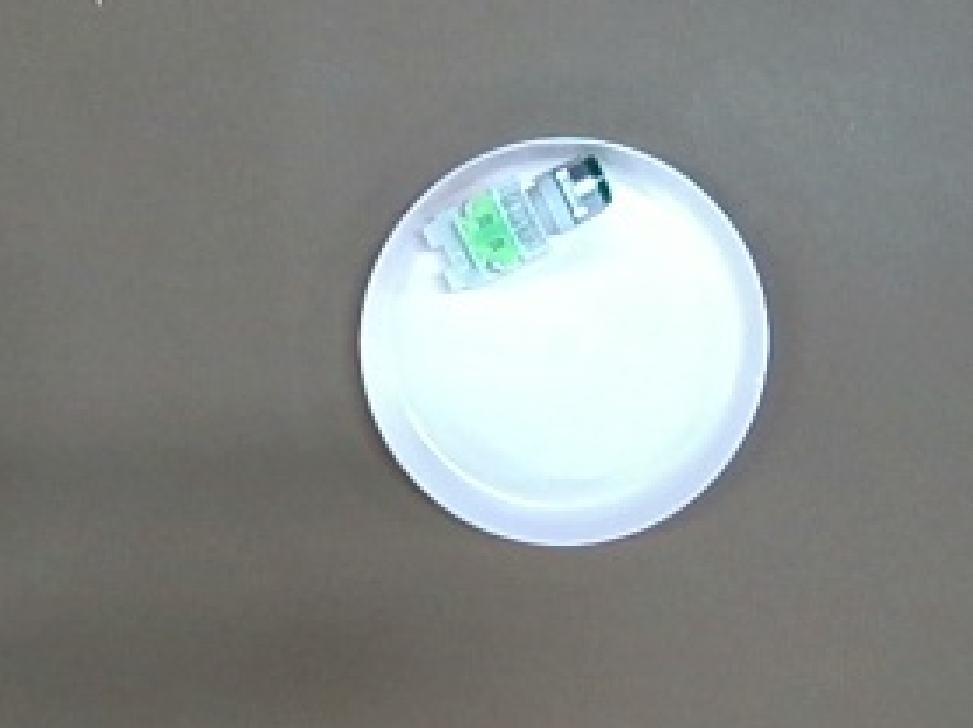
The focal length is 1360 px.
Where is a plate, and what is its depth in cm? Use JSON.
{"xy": [568, 400], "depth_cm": 63.3}
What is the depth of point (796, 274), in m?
0.627
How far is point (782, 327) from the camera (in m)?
0.630
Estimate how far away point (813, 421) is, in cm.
63.7
